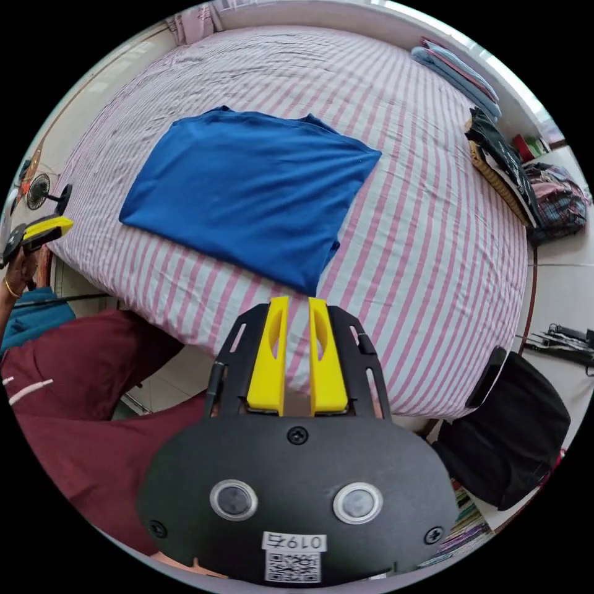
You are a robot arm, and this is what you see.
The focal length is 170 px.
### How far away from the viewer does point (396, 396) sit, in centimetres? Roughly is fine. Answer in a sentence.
The distance from the camera to point (396, 396) is 26 centimetres.

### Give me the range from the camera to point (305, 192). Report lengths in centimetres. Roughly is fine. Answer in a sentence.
The estimated depth of point (305, 192) from the camera is 24 centimetres.

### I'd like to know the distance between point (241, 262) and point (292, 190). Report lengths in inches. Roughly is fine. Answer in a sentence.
As the crow flies, point (241, 262) to point (292, 190) is 5 inches.

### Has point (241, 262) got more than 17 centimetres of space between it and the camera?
yep

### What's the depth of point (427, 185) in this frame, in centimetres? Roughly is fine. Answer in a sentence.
Along the camera's viewing axis, point (427, 185) is 24 centimetres out.

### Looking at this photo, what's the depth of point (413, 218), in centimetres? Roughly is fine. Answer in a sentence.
From the lens, point (413, 218) is about 25 centimetres away.

